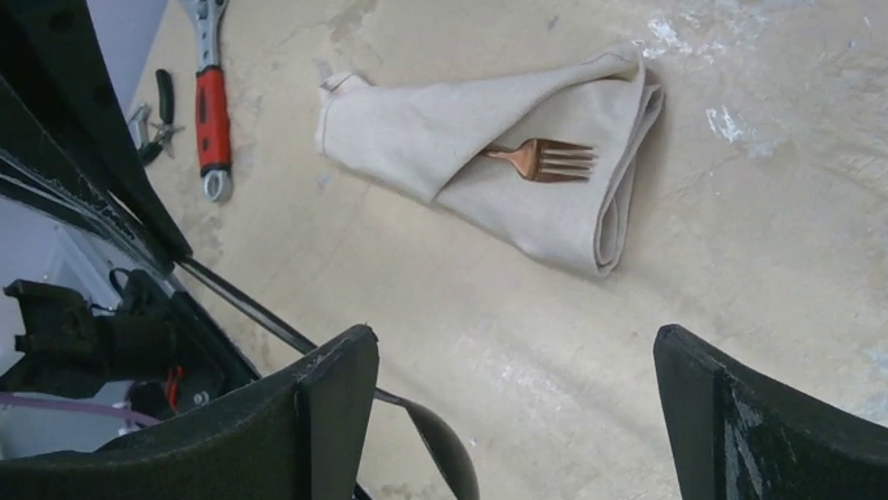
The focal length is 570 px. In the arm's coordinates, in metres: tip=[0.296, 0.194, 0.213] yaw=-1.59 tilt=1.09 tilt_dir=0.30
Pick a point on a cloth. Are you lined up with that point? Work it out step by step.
Cloth: pixel (406, 133)
Going straight down, the gripper lands at: (698, 336)
Offset right in the picture ~ -0.185 m
Offset up in the picture ~ 0.140 m
Picture right, in the arm's axes = (cos(yaw), sin(yaw)) = (cos(-1.59), sin(-1.59)) = (-0.019, -1.000)
Picture up, in the arm's axes = (-sin(yaw), cos(yaw)) = (1.000, -0.019)
Move = offset right * picture right + offset up * picture up = -0.185 * (-0.019, -1.000) + 0.140 * (1.000, -0.019) = (0.144, 0.182) m
Target = tip + move = (0.296, 0.194) + (0.144, 0.182) = (0.440, 0.376) m
Length of the move = sqrt(0.144**2 + 0.182**2) = 0.232 m
Lined up (within 0.02 m)? 0.232 >= 0.02, so no
